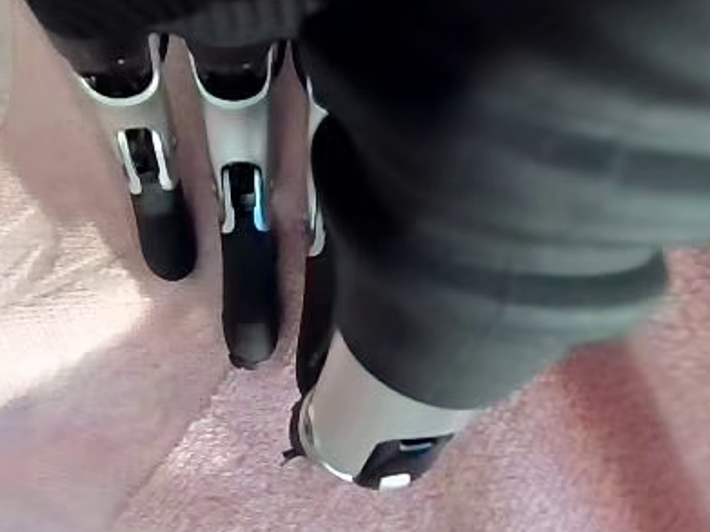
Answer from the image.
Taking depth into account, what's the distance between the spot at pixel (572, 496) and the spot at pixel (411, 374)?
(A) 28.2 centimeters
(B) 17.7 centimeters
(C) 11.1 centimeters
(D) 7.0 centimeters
D

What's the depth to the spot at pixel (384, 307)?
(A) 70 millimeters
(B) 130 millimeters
A

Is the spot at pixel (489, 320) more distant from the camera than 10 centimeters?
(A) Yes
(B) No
B

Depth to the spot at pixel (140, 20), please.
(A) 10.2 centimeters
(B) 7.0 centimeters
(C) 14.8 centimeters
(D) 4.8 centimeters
B

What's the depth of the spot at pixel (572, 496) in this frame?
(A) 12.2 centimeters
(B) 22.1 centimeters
A

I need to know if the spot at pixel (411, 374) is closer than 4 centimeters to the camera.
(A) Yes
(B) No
B

